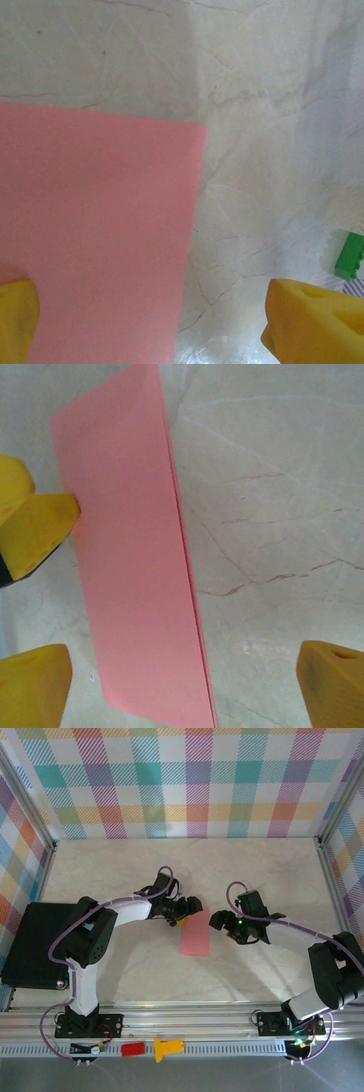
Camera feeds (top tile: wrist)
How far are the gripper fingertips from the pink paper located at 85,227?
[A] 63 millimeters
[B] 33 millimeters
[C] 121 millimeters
B
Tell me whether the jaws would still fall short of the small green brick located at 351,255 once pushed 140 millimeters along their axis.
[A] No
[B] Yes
B
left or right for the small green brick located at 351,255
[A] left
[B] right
B
